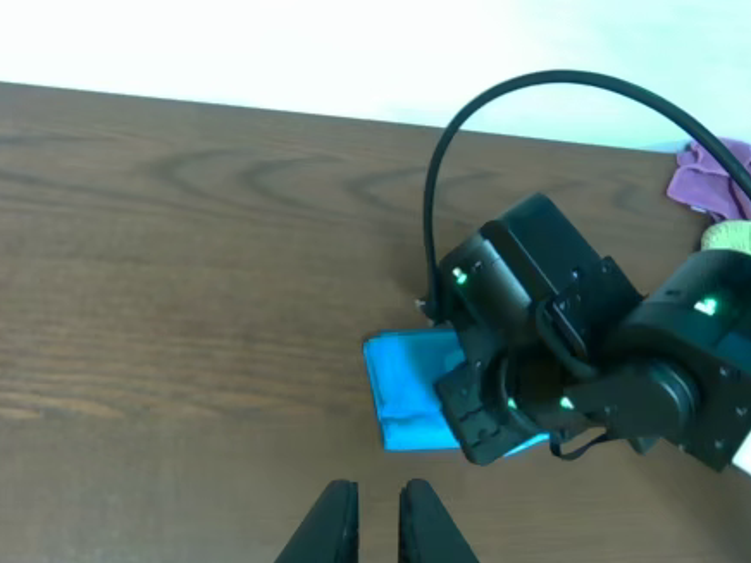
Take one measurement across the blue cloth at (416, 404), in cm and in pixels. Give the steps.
Real size: about 10.5 cm
Opposite edges: (412, 332), (419, 450)
Size in pixels = sqrt((419 - 412)^2 + (450 - 332)^2) = 118 px
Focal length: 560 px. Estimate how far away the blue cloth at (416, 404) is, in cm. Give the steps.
Depth = focal length * real size / size in pixels = 560 * 10.5 / 118 = 49.8 cm
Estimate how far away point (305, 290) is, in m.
0.533
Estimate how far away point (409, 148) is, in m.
0.648
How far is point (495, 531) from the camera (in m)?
0.467
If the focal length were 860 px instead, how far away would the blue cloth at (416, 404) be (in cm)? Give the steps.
Depth = focal length * real size / size in pixels = 860 * 10.5 / 118 = 76.5 cm
